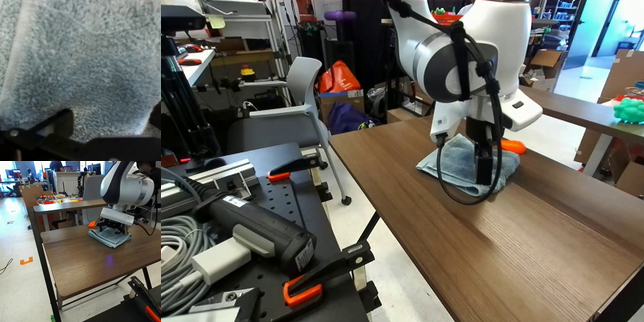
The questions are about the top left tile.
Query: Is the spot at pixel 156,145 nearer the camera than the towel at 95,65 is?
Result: yep
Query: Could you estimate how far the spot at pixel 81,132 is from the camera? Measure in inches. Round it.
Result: 5 inches
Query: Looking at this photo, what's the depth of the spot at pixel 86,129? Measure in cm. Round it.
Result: 14 centimeters
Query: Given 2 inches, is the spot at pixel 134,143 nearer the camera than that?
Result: nope
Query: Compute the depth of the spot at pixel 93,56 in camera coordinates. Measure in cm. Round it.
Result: 11 centimeters
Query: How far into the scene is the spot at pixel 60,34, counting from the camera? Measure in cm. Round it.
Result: 10 centimeters
